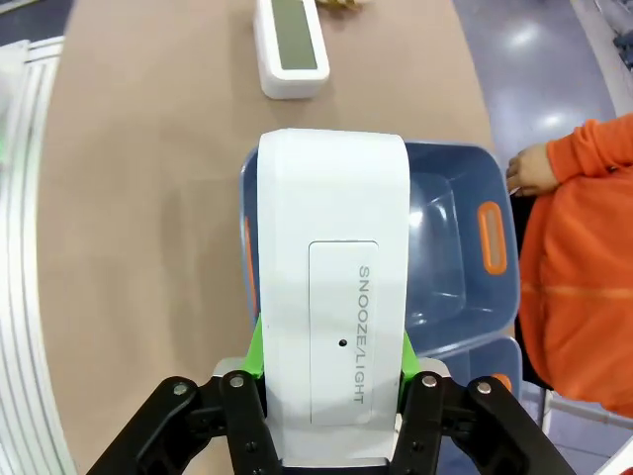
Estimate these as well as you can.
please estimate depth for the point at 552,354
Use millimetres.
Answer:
456
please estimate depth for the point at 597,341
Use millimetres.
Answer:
382
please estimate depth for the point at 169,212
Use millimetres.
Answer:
347
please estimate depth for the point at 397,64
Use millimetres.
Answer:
442
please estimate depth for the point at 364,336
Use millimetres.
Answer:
105
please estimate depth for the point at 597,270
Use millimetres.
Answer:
392
